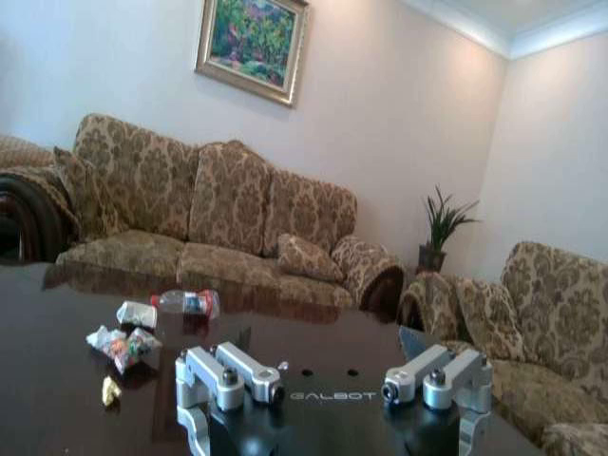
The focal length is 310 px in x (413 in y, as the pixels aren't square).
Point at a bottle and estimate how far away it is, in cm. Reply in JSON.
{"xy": [174, 301], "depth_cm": 105.0}
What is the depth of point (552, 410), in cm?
136.7
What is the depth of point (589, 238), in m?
2.486
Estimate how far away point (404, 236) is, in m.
3.253
